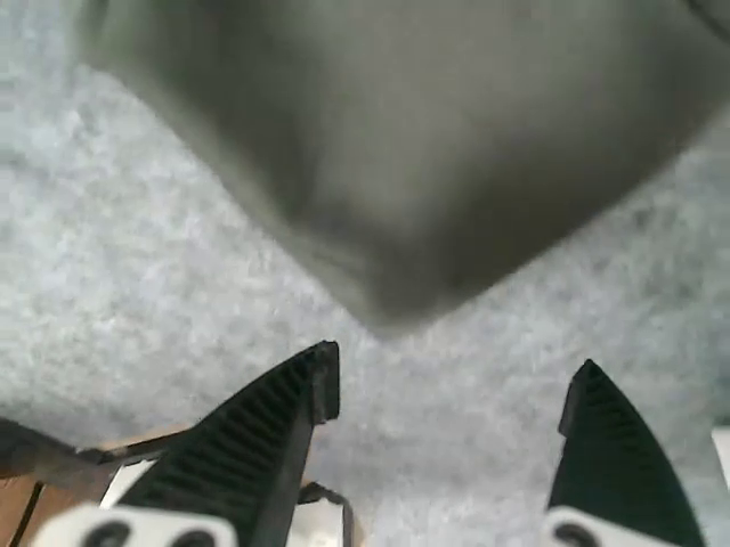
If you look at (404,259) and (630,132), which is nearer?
(630,132)

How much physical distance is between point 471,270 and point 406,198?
2.7 cm

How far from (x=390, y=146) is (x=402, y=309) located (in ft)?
0.16

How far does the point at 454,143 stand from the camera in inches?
4.56

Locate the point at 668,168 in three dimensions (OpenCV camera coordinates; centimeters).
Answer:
(6.5, -2.3, 11.4)

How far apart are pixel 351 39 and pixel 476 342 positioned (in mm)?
90

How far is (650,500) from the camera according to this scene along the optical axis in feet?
0.26

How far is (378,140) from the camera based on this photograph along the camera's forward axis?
0.12 metres

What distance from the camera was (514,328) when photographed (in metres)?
0.15

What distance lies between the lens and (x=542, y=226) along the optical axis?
0.13 m

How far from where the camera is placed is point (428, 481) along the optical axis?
199 millimetres

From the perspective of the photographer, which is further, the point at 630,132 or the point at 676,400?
the point at 676,400

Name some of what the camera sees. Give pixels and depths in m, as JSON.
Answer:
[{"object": "olive shirt", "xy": [399, 149], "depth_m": 0.118}]

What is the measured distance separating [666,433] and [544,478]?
0.05m

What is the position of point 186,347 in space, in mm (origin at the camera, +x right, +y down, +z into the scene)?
(-62, 24, 168)

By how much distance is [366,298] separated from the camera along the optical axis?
5.76 inches

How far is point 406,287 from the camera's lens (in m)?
0.14

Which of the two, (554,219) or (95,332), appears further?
(95,332)
